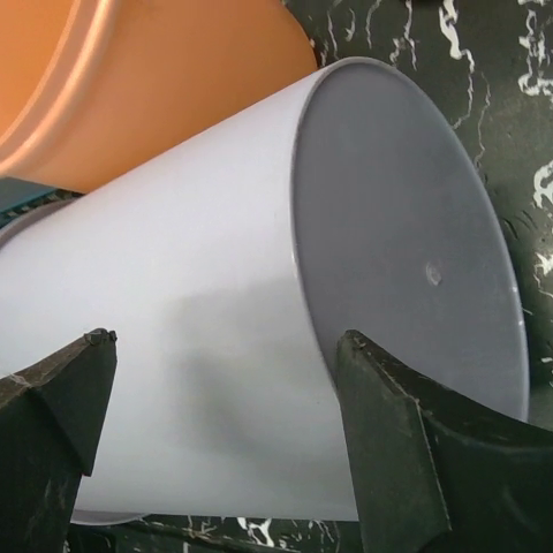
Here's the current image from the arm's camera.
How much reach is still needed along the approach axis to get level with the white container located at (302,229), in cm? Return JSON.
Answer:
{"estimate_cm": 3.3}
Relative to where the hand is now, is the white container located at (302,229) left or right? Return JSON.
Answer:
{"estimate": "right"}
